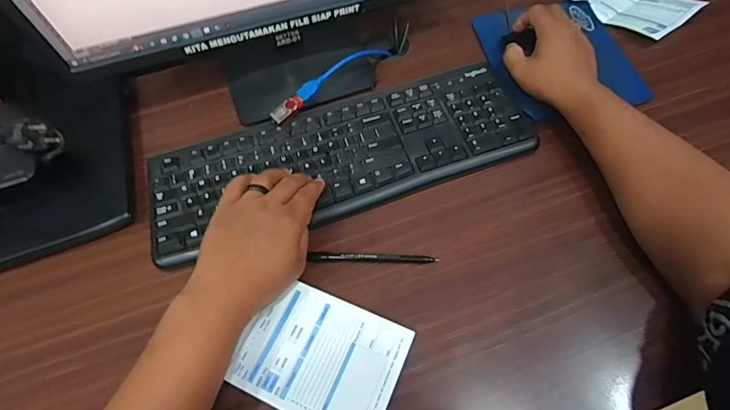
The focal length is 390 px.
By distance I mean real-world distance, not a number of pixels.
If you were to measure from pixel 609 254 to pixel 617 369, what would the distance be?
11.1cm

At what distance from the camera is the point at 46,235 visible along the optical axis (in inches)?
19.88

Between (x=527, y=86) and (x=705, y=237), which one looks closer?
(x=705, y=237)

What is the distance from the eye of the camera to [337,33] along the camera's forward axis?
566mm

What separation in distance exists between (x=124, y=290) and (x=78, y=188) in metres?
0.147

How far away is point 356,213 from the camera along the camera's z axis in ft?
1.414

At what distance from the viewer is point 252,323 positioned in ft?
1.259

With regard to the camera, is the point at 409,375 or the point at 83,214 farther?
the point at 83,214

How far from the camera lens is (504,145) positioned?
44.7 centimetres

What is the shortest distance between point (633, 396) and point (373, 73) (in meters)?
0.454

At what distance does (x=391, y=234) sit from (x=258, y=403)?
19.7 cm

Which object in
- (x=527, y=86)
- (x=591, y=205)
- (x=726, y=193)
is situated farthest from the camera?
(x=527, y=86)

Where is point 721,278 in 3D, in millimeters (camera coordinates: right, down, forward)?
(295, 61, 314)

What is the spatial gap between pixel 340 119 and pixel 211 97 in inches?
7.86

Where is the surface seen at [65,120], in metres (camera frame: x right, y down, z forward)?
(-0.382, -0.109, 0.521)

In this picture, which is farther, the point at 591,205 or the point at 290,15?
the point at 290,15

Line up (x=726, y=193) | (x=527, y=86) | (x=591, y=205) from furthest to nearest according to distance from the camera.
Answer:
(x=527, y=86) > (x=591, y=205) > (x=726, y=193)

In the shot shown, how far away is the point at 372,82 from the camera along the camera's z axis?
0.524m

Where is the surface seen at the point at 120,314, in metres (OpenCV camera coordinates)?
(-0.263, 0.118, 0.439)

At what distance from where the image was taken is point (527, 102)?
1.568ft

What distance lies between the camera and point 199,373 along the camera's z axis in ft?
0.979

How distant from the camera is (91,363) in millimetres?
407

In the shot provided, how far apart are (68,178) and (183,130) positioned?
141mm
